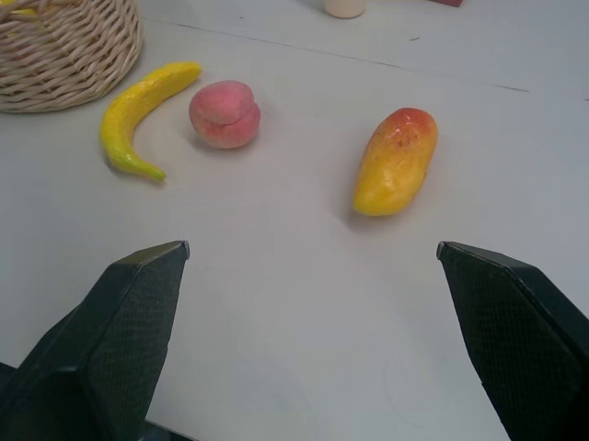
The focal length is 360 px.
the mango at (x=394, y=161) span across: 5.0 centimeters
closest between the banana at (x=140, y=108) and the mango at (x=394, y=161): the mango
